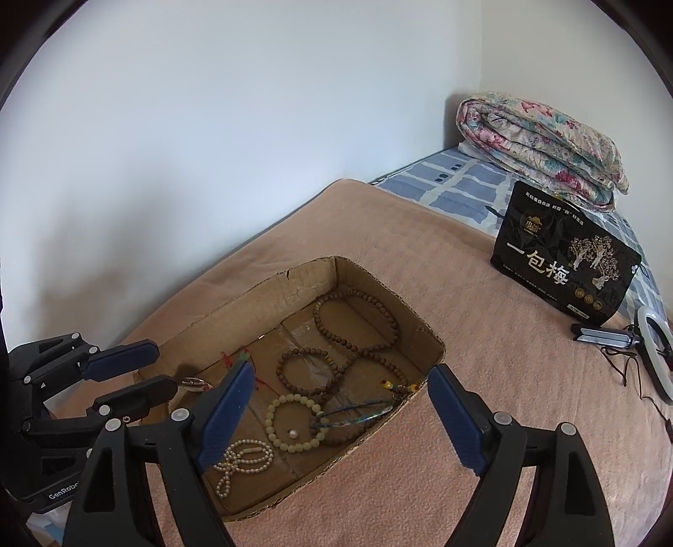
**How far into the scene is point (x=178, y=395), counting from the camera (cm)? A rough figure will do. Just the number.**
22

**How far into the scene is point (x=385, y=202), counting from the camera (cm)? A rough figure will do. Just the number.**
48

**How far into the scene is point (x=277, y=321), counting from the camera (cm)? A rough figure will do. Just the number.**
29

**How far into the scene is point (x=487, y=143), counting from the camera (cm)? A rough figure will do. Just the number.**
73

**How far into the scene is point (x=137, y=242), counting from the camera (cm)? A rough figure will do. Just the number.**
27

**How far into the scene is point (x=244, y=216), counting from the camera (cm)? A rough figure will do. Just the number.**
40

